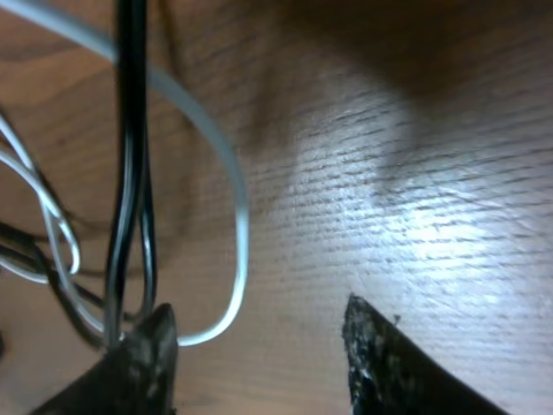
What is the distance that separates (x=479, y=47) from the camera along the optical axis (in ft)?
0.274

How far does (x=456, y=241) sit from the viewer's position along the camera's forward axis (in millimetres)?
110

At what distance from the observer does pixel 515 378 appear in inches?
5.13

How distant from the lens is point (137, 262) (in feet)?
0.533

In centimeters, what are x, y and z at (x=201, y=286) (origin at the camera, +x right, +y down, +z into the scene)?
(-3.2, 3.4, 15.8)

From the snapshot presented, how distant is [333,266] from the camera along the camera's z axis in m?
0.129

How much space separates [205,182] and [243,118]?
0.029 metres

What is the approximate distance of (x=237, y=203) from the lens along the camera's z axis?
123mm

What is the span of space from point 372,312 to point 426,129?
4.7 cm

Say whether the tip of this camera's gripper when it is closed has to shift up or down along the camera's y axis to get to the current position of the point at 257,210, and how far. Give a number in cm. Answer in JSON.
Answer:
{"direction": "up", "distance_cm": 3.3}

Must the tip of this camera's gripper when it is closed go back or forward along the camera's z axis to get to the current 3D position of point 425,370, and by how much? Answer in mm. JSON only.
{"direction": "back", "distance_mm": 29}

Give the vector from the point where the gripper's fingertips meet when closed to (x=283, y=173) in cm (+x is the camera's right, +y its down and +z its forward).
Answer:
(0.9, -4.5, 2.1)

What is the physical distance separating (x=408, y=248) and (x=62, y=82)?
126mm

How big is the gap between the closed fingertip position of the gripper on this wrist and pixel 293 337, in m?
0.066

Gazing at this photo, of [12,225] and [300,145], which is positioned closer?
[300,145]

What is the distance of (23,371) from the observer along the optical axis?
0.293 metres

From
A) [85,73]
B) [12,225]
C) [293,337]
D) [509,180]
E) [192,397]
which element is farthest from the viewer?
[192,397]

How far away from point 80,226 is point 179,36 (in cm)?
10.3

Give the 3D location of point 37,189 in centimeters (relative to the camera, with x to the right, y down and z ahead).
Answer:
(-10.4, -0.8, 15.5)

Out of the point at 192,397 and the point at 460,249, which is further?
the point at 192,397

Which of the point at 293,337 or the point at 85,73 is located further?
the point at 293,337

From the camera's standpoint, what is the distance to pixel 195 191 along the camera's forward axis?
5.13 inches

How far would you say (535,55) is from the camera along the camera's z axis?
8.1 centimetres

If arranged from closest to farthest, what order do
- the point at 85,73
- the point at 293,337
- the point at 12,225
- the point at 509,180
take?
the point at 509,180 < the point at 85,73 < the point at 293,337 < the point at 12,225

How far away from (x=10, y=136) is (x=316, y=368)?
0.160 meters

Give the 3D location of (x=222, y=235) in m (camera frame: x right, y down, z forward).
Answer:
(-0.020, 0.010, 0.138)

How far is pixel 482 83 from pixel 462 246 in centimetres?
4.6
